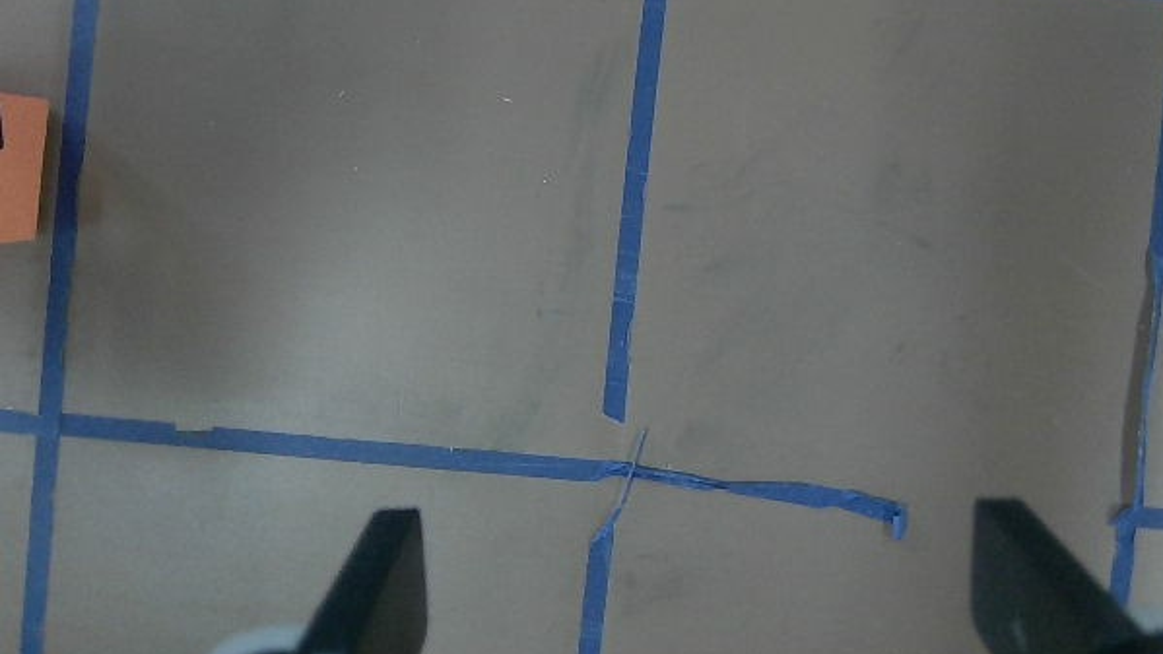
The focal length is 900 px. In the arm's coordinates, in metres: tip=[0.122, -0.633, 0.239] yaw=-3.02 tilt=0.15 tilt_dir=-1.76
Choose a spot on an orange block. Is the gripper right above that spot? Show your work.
Orange block: at (24, 115)
Where the gripper would land: (633, 351)
Gap right in the picture ≈ -0.254 m
Gap up in the picture ≈ 0.107 m
Picture right, in the arm's axes = (cos(yaw), sin(yaw)) = (cos(-3.02), sin(-3.02)) = (-0.993, -0.121)
Picture up, in the arm's axes = (-sin(yaw), cos(yaw)) = (0.121, -0.993)
Move = gap right × picture right + gap up × picture up = -0.254 × (-0.993, -0.121) + 0.107 × (0.121, -0.993) = (0.265, -0.076) m
Goal = tip + move = (0.122, -0.633) + (0.265, -0.076) = (0.387, -0.709) m
Distance to move = √(0.265² + (-0.076)²) = 0.276 m
Lined up (within 0.02 m)? 0.276 ≥ 0.02, so no
